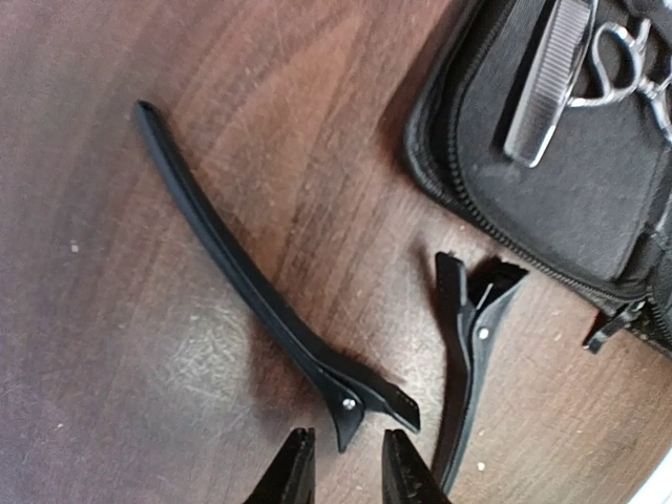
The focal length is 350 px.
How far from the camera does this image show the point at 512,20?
0.247 ft

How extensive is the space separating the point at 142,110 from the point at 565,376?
0.532ft

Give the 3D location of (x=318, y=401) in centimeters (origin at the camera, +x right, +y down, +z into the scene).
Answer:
(-0.8, 4.2, 10.2)

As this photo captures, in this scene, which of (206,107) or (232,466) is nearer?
(206,107)

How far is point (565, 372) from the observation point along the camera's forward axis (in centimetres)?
10.9

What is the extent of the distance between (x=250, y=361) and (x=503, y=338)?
0.257 ft

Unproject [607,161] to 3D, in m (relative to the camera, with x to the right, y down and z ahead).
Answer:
(0.082, -0.032, 0.087)

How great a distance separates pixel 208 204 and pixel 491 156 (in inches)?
2.93

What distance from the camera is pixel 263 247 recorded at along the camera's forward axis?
0.301 ft

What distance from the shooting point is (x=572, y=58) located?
74 millimetres

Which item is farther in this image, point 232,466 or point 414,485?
point 232,466

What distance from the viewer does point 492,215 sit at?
8.2 centimetres

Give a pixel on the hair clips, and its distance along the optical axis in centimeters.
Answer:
(252, 294), 8.8 centimeters

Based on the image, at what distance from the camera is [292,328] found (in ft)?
0.295

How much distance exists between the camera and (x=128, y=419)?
0.099m

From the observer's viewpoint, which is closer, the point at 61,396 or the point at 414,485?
the point at 414,485

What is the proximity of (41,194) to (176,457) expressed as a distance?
0.100 metres

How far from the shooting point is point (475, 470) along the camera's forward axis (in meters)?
0.115
